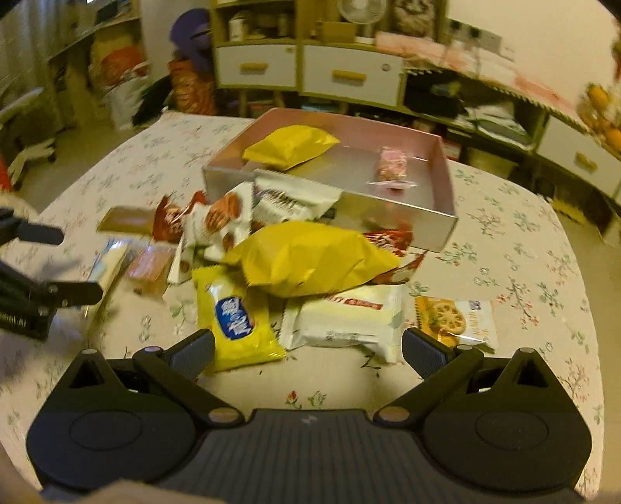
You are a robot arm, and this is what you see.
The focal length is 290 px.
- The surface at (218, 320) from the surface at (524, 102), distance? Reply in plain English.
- Straight-line distance, the surface at (218, 320) to the surface at (524, 102): 1219 mm.
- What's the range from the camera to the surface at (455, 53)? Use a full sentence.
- The distance from the camera to the surface at (455, 53) comes out to 705 mm.
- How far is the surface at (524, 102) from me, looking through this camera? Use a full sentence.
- In this image, the depth of the surface at (524, 102) is roughly 728 mm.
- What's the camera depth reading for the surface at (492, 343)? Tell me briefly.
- The surface at (492, 343) is at a depth of 185 mm.
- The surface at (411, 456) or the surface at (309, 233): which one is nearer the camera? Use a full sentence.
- Between the surface at (411, 456) and the surface at (309, 233), the lens is nearest to the surface at (411, 456).
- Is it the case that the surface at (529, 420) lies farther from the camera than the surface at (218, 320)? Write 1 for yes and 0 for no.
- 0
